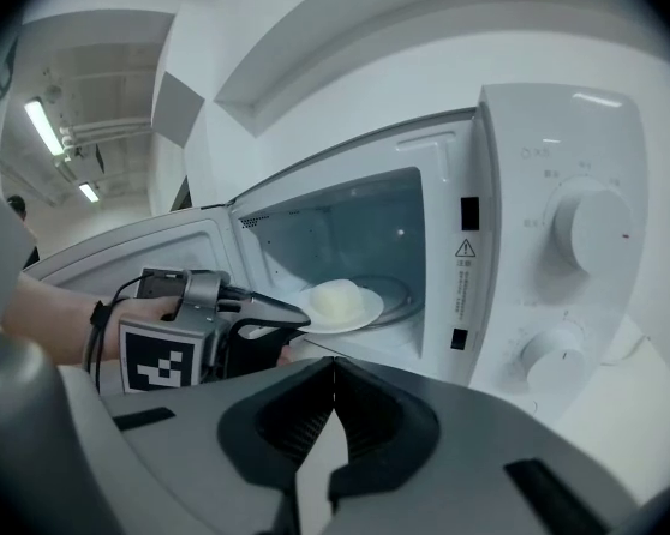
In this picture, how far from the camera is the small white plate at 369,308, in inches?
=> 9.4 inches
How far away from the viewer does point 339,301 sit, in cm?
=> 24.4 centimeters
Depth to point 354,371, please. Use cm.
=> 8.8 centimeters
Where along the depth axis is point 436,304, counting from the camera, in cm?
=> 13.1 centimeters
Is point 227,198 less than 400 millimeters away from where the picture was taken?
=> no
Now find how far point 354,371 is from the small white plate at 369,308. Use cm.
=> 15.5 centimeters
